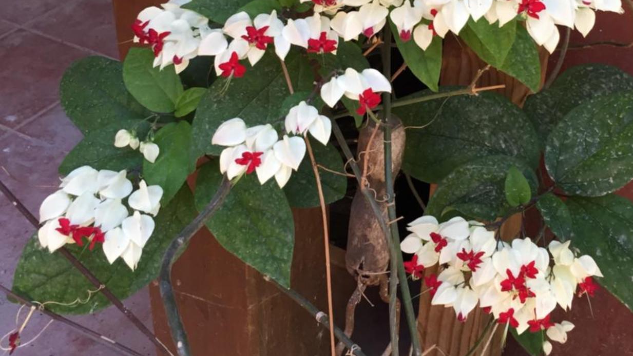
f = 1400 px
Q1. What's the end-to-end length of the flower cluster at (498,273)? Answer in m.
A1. 0.142 m

